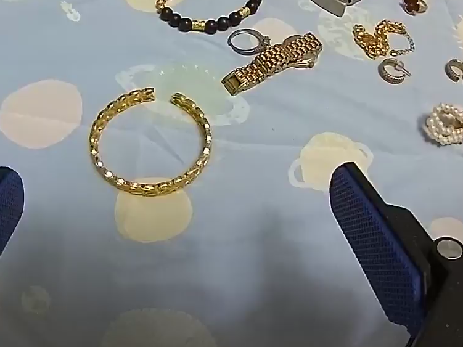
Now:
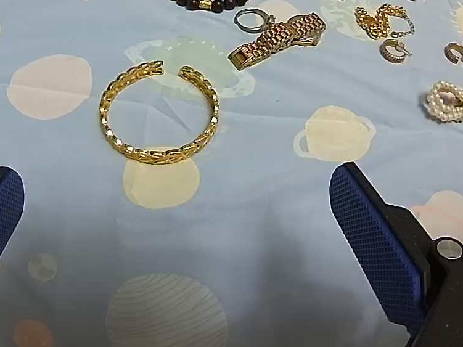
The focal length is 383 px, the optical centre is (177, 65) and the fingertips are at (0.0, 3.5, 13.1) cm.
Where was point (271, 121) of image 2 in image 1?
[266, 149]
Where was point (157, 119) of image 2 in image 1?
[149, 149]
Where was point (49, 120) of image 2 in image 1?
[39, 149]
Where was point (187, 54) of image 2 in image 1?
[180, 80]
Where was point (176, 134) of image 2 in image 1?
[167, 165]
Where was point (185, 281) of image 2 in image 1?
[177, 316]
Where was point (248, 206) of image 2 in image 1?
[241, 240]
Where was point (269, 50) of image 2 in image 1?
[264, 74]
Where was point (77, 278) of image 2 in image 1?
[70, 311]
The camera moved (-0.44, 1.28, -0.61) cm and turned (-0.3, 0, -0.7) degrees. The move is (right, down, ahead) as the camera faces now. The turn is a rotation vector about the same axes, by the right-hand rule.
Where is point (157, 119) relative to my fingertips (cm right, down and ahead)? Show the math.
Same point in image 1: (149, 149)
Lens distortion: small
Corrected for the turn = (149, 149) rotated by (0.3, 0, 0.7) degrees = (148, 147)
Disparity in y = 147 - 119 = 28 px
Pixels from centre = 147 - 65 = 82 px
Depth = (focal length · move down - pixels from centre · move ahead) / disparity = (383 · 1.28 - 82 · (-0.61)) / 28 = (490.24 - (-50.02)) / 28 = 540.26 / 28 = 19.3 cm
Right of the camera = (x - centre x) · depth / focal length = (157 - 177) · 19.3 / 383 = -1.0 cm
Down from the camera = (y - centre y) · depth / focal length = (119 - 65) · 19.3 / 383 = 2.7 cm
From the fingertips = (right, down, depth) - fingertips = (-1.0, 2.7, 19.3) - (0.0, 3.5, 13.1) = (-1.0, -0.8, 6.2) cm
If I closed now, would that point be between the fingertips? no
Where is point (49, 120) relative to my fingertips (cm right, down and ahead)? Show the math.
Same point in image 1: (39, 149)
Lens distortion: too large to triangulate
Estimated depth ≈ 18.9 cm
Right of the camera ≈ -6.7 cm
Down from the camera ≈ 2.9 cm
From the fingertips = (right, down, depth) - fingertips = (-6.7, 2.9, 18.9) - (0.0, 3.5, 13.1) = (-6.7, -0.6, 5.8) cm
If I closed now, would that point be between the fingertips? no
